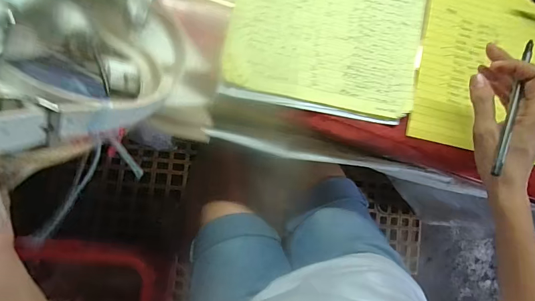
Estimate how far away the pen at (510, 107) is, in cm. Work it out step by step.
Edge pixels: (530, 40), (495, 176)
Real size parallel to the image plane ≈ 12.9 cm
Size in pixels = √((530 − 495)² + (176 − 40)²) = 140 px
Focal length ≈ 370 px
Distance = focal length × real size ÷ size in pixels = 370 × 12.9 ÷ 140 = 34.1 cm
